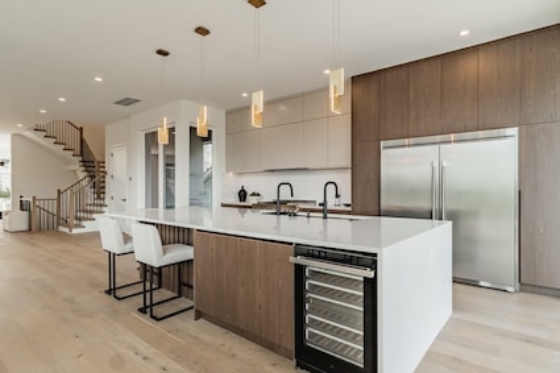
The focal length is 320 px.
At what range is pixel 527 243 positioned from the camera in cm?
317

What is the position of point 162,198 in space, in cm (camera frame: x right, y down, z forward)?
(-224, 24, 629)

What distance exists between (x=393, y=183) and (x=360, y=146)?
733 mm

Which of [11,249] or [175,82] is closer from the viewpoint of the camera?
[175,82]

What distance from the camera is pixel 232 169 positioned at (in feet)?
21.2

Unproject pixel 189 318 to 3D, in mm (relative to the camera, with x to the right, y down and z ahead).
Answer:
(-775, 1144, 2779)

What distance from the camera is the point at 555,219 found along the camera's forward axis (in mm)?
3027

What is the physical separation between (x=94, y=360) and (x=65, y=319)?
0.90 meters

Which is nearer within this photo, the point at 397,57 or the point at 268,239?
the point at 268,239

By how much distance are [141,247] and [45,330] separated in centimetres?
91

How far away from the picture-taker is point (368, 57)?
385cm

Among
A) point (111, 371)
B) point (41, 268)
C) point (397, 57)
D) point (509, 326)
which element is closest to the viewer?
point (111, 371)

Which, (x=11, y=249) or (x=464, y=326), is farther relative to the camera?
(x=11, y=249)

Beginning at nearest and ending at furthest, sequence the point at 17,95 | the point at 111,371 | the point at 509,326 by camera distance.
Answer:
the point at 111,371 < the point at 509,326 < the point at 17,95

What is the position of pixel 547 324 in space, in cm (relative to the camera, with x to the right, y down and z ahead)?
(218, 113, 247)

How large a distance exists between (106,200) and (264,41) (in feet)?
22.4

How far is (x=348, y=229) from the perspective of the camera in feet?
6.88

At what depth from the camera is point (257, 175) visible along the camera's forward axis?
21.2 feet

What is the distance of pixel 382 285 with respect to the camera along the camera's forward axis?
1.51 meters

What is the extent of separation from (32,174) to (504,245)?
464 inches

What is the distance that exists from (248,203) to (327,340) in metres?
4.64

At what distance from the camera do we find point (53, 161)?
33.9 feet

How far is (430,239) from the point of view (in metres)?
2.09
